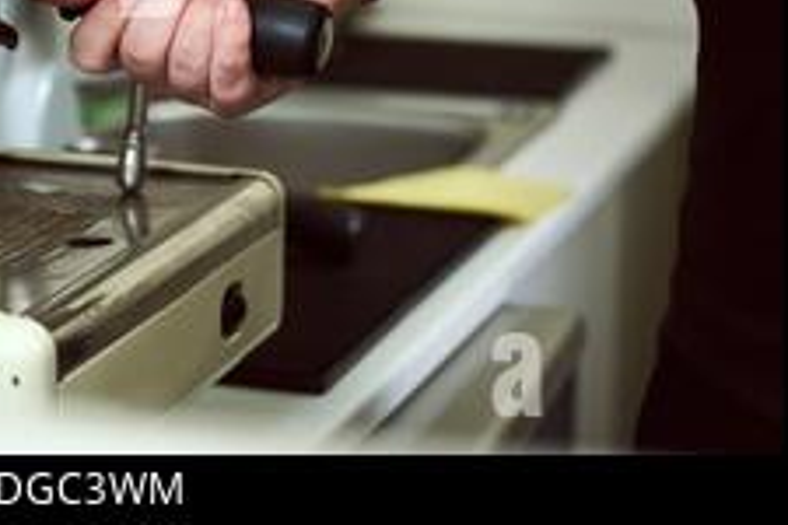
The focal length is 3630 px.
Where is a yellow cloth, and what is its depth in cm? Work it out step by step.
Pixel: (460, 194)
Edge pixels: (323, 190), (565, 197)
Size in the image = √((565 - 323)² + (197 - 190)²) = 242 px
True size ≈ 18.4 cm
Distance = focal length · true size / size in the image = 3630 · 18.4 / 242 = 276.0 cm
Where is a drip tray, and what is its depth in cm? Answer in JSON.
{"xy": [36, 246], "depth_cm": 201.2}
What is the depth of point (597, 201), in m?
2.85
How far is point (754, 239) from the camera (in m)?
1.74
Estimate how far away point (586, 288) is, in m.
2.86
